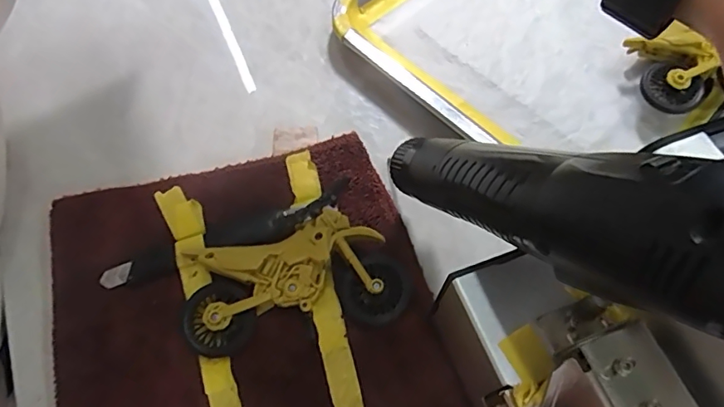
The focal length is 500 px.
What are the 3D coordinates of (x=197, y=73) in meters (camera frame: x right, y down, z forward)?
(-0.116, -0.092, 0.351)

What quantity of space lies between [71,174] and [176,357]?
0.452ft

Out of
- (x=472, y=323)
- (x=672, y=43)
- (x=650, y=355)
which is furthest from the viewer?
(x=672, y=43)

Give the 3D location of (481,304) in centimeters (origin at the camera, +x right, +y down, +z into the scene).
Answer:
(4.8, 4.1, 20.3)

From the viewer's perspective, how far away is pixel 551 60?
1.195 feet

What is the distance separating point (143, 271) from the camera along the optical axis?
0.276 meters

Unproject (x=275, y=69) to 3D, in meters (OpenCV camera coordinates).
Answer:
(-0.062, -0.096, 0.358)

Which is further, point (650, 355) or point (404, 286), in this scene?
point (404, 286)

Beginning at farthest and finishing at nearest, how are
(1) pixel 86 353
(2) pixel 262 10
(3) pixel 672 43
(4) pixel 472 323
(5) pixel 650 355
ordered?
1. (2) pixel 262 10
2. (3) pixel 672 43
3. (1) pixel 86 353
4. (4) pixel 472 323
5. (5) pixel 650 355

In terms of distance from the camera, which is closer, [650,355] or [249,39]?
[650,355]

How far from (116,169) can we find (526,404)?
10.50 inches

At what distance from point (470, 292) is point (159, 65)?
27.9 centimetres

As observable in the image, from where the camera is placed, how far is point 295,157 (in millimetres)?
313

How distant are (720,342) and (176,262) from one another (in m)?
0.249

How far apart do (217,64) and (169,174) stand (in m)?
0.094

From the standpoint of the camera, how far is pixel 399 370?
0.847 ft

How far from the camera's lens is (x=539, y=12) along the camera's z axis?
37.7cm

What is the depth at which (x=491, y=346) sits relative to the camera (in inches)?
7.70

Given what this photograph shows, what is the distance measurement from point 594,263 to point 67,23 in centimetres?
39.8

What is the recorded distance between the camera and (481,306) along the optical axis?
202mm

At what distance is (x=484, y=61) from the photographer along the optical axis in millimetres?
357

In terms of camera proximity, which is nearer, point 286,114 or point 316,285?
point 316,285

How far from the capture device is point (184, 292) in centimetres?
27.5
